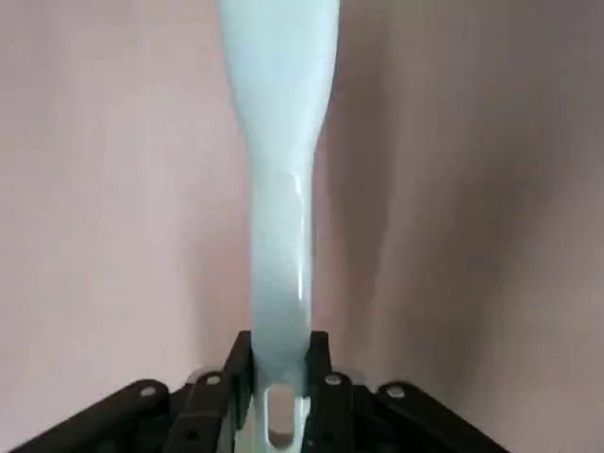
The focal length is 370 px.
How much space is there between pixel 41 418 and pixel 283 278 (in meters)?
0.486

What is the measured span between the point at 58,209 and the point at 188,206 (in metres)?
0.121

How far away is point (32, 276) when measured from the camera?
362mm

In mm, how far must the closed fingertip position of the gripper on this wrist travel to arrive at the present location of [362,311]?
224

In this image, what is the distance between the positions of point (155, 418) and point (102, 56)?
27.9 cm

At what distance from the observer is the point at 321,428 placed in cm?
8.0

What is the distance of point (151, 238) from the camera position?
13.66 inches

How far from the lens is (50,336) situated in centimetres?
39.6

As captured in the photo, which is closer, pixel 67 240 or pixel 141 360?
pixel 67 240

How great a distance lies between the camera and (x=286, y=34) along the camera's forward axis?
0.401 ft

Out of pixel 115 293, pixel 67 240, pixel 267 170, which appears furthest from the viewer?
pixel 115 293

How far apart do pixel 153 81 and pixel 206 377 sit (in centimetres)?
24.8

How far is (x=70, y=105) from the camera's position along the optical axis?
0.294m

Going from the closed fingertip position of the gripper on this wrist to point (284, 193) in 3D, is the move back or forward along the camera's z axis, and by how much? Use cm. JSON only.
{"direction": "back", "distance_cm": 2.0}

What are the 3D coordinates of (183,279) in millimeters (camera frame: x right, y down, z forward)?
(-121, 48, 367)

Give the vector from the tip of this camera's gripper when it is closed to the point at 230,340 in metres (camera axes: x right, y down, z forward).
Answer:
(-0.070, 0.066, 0.237)

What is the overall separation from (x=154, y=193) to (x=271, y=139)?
229 mm

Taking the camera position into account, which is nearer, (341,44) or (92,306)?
(341,44)

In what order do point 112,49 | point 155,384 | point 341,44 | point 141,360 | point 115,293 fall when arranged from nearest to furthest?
1. point 155,384
2. point 341,44
3. point 112,49
4. point 115,293
5. point 141,360

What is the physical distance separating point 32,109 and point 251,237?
273 mm

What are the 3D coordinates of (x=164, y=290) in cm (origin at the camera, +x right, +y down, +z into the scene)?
(-14.2, 6.0, 37.2)

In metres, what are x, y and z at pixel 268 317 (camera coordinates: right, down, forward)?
(-0.014, 0.034, 0.144)

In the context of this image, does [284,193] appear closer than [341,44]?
Yes

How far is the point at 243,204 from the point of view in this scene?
33.5cm

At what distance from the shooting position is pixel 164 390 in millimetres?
105

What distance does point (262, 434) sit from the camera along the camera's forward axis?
0.498 feet

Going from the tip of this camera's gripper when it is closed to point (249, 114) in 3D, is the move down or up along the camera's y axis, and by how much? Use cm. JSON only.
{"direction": "up", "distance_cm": 9.2}
